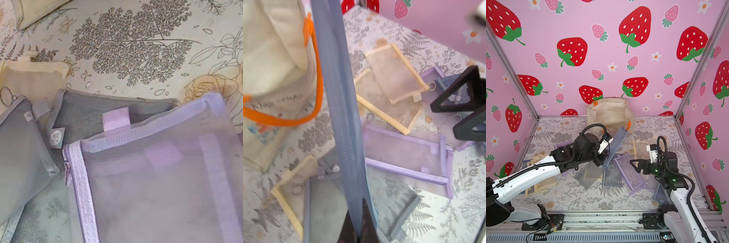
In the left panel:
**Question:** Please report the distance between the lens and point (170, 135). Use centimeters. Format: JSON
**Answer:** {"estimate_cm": 28.3}

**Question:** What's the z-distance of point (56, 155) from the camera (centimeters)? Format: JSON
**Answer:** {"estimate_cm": 34.0}

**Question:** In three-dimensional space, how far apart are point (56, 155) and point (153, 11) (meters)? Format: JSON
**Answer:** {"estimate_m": 0.159}

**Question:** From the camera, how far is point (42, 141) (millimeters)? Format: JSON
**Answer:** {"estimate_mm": 348}

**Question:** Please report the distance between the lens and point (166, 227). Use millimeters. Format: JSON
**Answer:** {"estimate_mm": 270}

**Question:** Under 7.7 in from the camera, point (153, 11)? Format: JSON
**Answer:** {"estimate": false}

